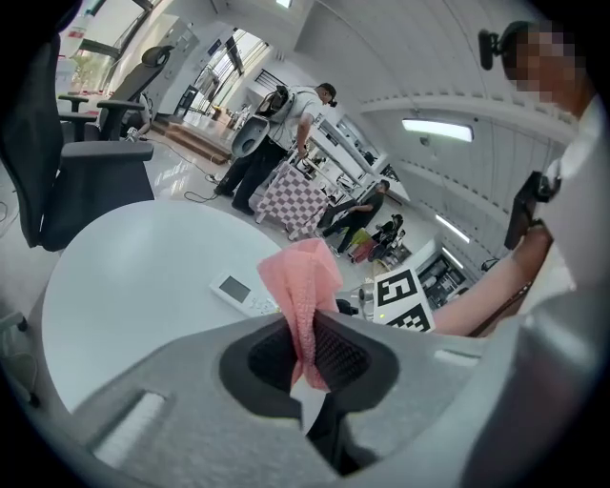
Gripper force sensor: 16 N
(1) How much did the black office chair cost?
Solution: The price of the chair cannot be determined from the photo.
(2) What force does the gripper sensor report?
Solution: 16 N
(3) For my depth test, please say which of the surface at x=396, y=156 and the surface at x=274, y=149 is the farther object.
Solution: The surface at x=396, y=156
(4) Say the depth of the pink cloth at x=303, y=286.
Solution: 0.10 metres
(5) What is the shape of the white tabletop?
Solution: Round
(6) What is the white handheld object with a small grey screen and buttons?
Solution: It appears to be a remote control.
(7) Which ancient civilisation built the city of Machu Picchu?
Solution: The Inca civilisation
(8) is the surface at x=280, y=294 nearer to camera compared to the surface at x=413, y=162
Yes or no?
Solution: Yes
